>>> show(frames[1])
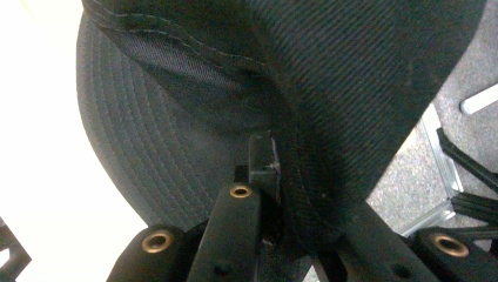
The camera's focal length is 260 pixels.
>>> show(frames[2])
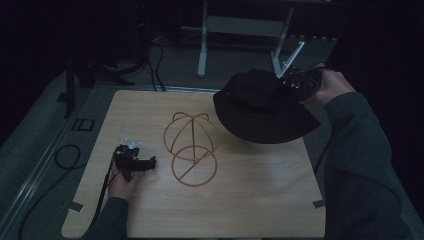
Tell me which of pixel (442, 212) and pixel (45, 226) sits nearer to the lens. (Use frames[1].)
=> Pixel (45, 226)
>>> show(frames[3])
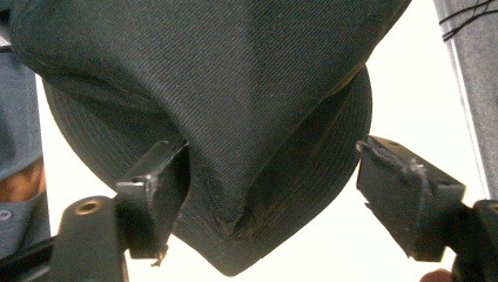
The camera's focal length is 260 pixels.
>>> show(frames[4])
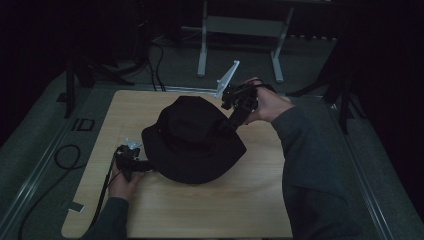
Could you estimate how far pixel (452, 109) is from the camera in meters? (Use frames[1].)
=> About 1.26 m
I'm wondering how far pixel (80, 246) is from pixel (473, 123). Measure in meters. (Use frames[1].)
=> About 1.69 m
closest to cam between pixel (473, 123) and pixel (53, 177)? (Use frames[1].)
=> Pixel (53, 177)
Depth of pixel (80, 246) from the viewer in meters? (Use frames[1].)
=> About 0.35 m
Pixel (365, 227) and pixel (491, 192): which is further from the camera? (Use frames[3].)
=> Pixel (491, 192)
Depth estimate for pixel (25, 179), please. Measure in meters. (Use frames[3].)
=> About 0.34 m
